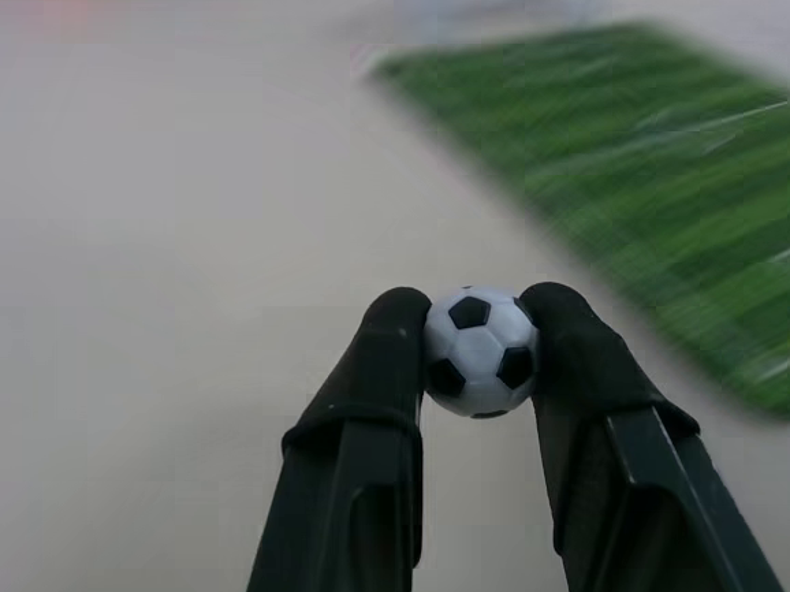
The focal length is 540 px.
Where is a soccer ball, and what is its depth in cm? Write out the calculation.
Pixel: (481, 332)
Edge pixels: (481, 287), (481, 417)
Size in the image = 417 - 287 = 130 px
Physical size ~ 2.0 cm
Depth = focal length * physical size / size in the image = 540 * 2.0 / 130 = 8.3 cm
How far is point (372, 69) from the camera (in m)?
0.296
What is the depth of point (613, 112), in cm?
26.7
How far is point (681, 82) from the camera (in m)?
0.298
